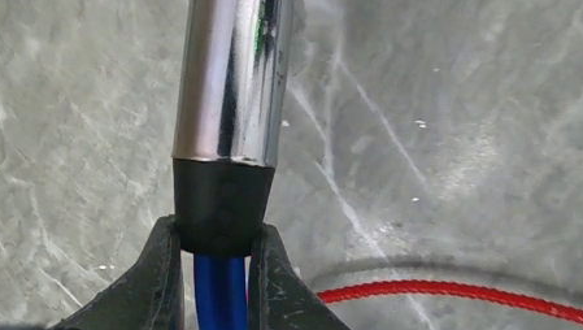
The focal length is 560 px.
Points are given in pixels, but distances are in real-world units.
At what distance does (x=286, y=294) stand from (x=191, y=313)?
0.057 feet

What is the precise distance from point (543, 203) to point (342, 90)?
0.286 feet

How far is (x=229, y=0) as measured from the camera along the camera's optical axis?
0.442ft

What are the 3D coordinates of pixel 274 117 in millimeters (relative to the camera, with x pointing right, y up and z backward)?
(-4, 11, -137)

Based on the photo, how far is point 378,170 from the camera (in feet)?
0.71

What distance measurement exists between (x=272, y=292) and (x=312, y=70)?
0.13 metres

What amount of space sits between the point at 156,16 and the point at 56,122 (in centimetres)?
6.0

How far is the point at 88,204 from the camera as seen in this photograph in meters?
0.23

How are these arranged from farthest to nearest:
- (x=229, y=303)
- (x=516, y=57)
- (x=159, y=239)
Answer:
(x=516, y=57), (x=159, y=239), (x=229, y=303)

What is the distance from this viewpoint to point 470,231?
222 mm

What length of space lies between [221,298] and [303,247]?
0.452 feet

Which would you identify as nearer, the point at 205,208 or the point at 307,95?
the point at 205,208

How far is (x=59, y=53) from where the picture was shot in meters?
0.21

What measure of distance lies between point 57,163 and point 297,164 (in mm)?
98

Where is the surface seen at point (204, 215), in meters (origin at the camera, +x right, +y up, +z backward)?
(-0.020, -0.011, -0.126)

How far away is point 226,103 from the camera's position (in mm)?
130

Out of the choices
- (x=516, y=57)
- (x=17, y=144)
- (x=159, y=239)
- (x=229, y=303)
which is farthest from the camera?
(x=17, y=144)

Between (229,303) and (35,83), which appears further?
(35,83)

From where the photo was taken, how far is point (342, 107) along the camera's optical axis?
209mm

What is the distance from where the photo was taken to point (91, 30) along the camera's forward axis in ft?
0.67

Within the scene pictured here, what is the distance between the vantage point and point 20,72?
21.1cm

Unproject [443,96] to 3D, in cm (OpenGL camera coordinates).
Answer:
(5.4, 2.5, -20.6)
